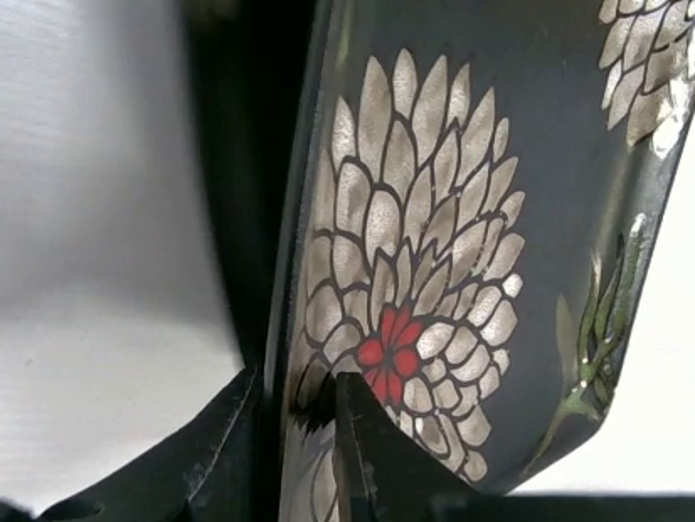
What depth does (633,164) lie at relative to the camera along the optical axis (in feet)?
0.811

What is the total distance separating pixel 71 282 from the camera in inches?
6.67

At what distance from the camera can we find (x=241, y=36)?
0.159 meters

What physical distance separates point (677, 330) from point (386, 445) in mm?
337

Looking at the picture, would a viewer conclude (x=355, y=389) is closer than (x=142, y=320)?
Yes

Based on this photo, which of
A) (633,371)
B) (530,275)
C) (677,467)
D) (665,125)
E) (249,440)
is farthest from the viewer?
(677,467)

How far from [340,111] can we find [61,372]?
106mm

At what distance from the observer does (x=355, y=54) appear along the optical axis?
14.2 centimetres

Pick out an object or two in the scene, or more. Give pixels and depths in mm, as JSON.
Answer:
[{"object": "black floral square plate", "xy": [468, 231], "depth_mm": 191}]

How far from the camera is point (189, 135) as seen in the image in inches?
6.83

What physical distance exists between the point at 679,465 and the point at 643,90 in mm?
336

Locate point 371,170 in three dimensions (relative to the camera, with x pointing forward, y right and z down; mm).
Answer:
(150, 5, -20)

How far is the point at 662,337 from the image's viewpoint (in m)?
0.370

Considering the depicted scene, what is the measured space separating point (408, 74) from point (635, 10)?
0.104m

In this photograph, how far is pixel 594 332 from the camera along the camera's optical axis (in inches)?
10.21

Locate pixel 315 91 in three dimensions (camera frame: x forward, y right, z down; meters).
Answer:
(0.132, -0.006, -0.033)

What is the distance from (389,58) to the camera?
0.151 metres

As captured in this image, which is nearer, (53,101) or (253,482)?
(253,482)
